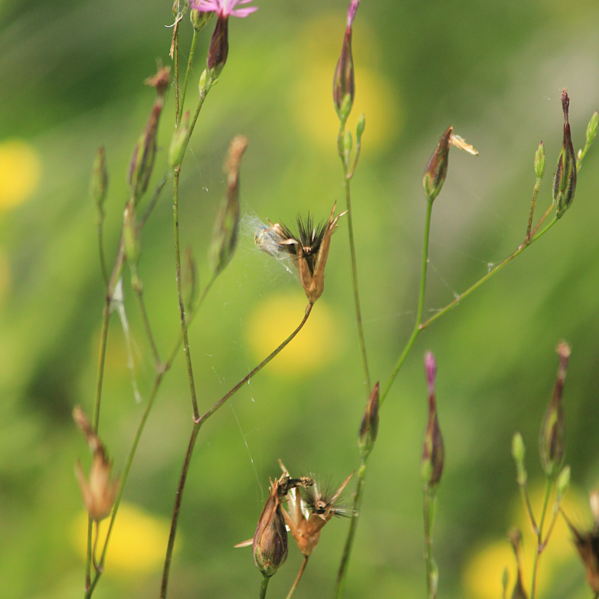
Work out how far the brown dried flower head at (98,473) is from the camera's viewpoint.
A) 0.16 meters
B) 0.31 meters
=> A) 0.16 meters
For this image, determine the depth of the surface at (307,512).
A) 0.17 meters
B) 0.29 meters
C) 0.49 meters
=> A) 0.17 meters
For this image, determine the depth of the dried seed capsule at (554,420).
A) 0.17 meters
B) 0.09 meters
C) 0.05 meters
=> A) 0.17 meters
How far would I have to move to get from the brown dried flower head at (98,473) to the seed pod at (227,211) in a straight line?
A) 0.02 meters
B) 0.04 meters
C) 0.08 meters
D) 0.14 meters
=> B) 0.04 meters
